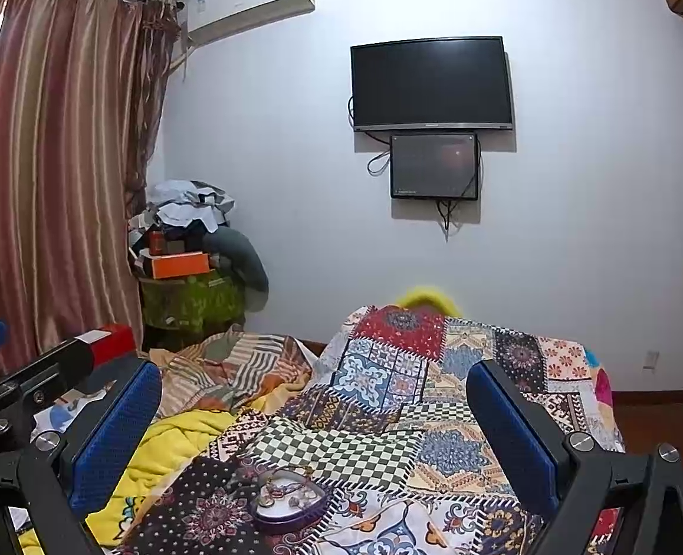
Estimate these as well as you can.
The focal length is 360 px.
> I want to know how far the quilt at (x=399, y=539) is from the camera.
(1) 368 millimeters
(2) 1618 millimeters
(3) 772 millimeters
1
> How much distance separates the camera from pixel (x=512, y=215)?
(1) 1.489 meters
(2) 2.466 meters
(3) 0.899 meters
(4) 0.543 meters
1
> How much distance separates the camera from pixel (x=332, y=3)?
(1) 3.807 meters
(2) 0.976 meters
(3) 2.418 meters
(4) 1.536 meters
4
